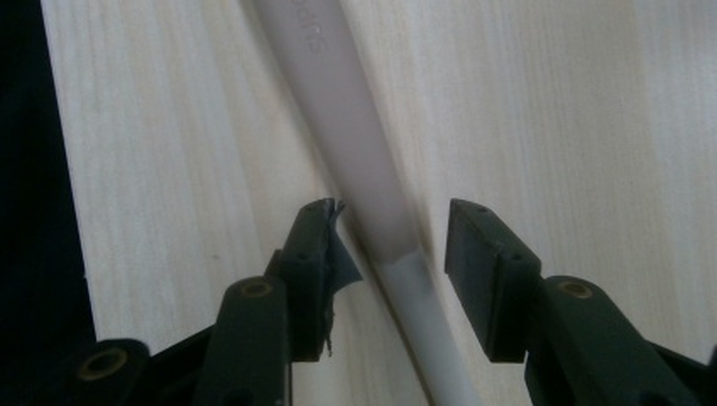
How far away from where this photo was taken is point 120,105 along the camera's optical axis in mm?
113

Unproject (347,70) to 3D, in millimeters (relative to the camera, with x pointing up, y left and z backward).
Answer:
(41, 3, -114)

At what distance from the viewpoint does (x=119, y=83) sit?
0.370 feet

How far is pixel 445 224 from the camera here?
12.6 centimetres

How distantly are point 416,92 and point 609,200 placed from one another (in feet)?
0.262

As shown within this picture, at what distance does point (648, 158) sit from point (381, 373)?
0.401ft

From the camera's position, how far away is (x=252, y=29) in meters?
0.115

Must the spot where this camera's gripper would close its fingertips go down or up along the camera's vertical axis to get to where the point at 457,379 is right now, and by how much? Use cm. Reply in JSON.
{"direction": "down", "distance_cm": 5.5}

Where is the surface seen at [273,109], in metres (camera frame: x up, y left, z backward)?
(0.030, 0.027, -0.118)

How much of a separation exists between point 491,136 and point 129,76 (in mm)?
118

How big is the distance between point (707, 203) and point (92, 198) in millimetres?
213

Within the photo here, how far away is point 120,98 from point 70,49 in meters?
0.020

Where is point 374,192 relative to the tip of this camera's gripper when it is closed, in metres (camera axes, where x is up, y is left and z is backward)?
(0.010, 0.004, -0.005)

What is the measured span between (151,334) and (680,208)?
7.49 inches

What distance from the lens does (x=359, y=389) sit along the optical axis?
0.126 meters

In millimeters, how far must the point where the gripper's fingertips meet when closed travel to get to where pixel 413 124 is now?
35

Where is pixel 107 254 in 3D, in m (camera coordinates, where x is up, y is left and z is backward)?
(-0.016, 0.079, -0.116)

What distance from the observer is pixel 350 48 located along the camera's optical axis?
0.116 metres

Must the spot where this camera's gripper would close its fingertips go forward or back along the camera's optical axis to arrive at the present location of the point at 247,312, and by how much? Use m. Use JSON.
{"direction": "back", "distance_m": 0.051}

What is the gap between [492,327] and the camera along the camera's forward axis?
0.238ft

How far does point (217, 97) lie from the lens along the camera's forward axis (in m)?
0.116

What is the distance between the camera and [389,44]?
120 millimetres
